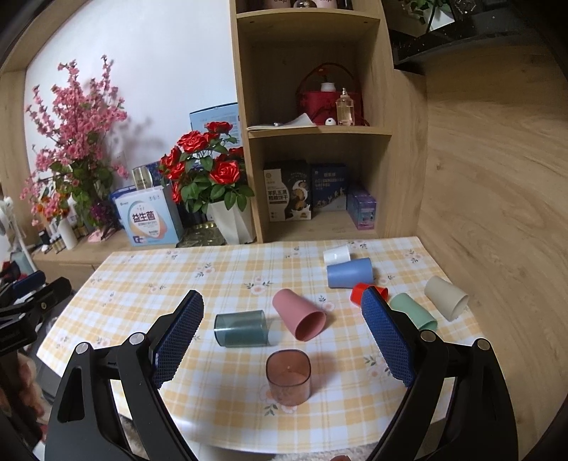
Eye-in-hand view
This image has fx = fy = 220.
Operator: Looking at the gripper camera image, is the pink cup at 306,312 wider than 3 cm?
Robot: Yes
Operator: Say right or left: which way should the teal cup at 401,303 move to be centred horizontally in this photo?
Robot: Left
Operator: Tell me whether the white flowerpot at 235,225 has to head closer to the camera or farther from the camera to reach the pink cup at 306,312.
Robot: Closer
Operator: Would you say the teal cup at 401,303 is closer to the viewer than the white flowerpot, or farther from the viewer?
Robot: Closer
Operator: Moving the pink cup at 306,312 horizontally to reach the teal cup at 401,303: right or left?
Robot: Right
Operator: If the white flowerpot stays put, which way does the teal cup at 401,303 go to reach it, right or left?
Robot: Left
